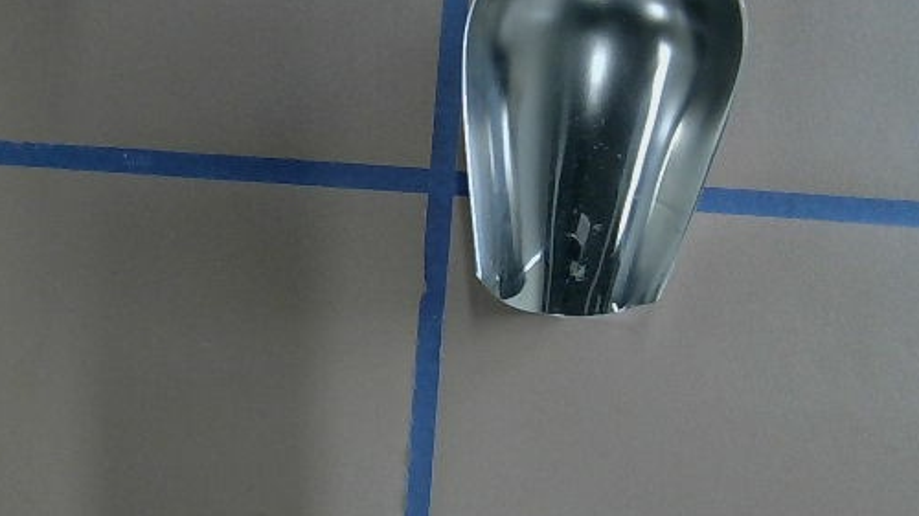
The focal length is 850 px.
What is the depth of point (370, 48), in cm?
33.7
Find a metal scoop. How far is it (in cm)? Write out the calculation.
Position in the image: (605, 41)
Opposite edges: (464, 73), (736, 73)
Size in the image = 736 - 464 = 272 px
Real size: about 9.5 cm
Distance from the camera = focal length * real size / size in the image = 850 * 9.5 / 272 = 29.7 cm
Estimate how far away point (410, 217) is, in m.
0.339
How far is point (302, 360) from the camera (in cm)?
34.0
